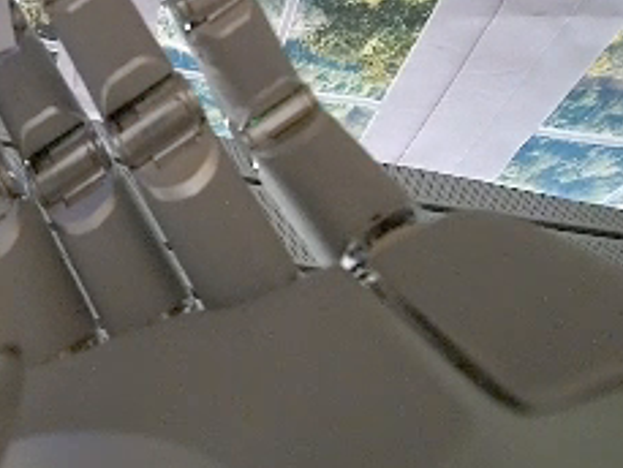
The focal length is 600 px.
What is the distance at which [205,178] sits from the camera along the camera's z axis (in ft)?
0.385

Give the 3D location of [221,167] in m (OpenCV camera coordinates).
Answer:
(-0.017, -0.012, 0.119)

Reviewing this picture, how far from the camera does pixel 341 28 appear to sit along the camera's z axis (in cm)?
58.2

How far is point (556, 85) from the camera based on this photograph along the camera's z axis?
0.665m

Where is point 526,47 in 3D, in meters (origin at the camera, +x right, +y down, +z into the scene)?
(0.175, -0.155, 0.623)

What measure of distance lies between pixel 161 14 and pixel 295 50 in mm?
131

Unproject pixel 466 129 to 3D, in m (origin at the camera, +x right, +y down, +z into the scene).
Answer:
(0.143, -0.102, 0.703)

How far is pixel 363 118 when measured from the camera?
0.679 metres

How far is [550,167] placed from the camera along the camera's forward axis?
763 millimetres

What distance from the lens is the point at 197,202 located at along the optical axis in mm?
117

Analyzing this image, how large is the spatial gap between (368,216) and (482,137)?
62.5 cm

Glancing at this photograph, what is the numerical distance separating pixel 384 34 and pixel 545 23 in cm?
12.3

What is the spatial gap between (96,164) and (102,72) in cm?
1.9

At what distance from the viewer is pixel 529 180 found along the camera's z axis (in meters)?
0.782

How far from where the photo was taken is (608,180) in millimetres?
790

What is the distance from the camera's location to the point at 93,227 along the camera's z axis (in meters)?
0.118
